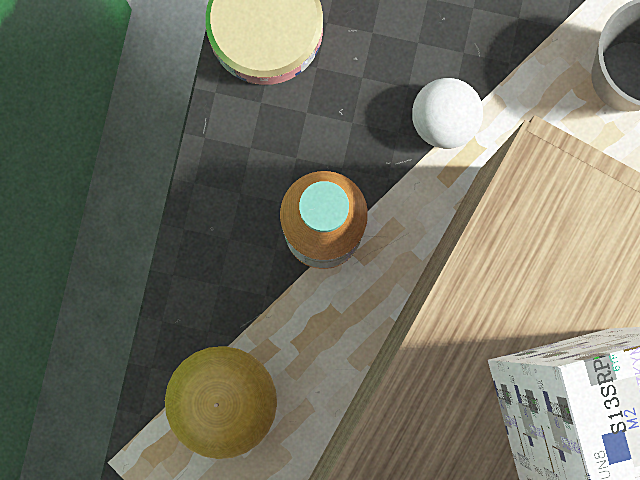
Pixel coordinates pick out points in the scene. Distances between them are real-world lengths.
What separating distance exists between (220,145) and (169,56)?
0.771 meters

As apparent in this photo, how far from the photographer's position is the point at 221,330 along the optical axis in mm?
931

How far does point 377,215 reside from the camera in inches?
36.90

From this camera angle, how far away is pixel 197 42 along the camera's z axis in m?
1.685

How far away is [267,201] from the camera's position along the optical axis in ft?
3.079

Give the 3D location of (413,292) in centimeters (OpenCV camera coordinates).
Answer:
(6.7, 3.7, 90.5)

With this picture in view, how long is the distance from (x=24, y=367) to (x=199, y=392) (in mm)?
724

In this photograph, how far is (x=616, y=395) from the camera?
504 mm

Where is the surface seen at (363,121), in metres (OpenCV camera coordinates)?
(0.032, -0.088, 0.943)

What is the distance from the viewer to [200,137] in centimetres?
94.2

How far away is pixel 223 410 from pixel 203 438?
0.081 feet

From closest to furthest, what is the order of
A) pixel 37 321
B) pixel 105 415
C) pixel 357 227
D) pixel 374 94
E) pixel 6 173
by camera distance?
pixel 357 227, pixel 374 94, pixel 6 173, pixel 37 321, pixel 105 415

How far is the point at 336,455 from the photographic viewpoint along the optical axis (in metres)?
0.749

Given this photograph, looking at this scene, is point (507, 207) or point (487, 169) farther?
point (487, 169)

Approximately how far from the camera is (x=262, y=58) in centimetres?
91.2

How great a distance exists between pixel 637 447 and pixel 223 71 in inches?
20.79

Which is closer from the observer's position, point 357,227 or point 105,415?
point 357,227
